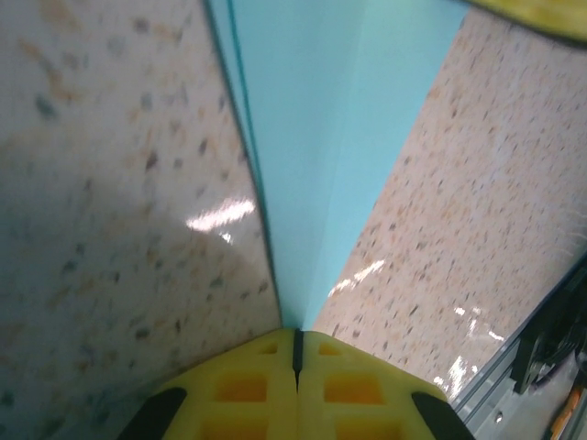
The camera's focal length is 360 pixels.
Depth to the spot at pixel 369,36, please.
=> ~7.8 centimetres.
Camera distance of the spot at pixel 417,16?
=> ~8.7 centimetres.
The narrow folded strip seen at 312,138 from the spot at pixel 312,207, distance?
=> ~1.6 centimetres.
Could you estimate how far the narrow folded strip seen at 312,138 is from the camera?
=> ~7.6 centimetres.
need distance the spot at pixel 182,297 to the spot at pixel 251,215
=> ~2.1 centimetres.
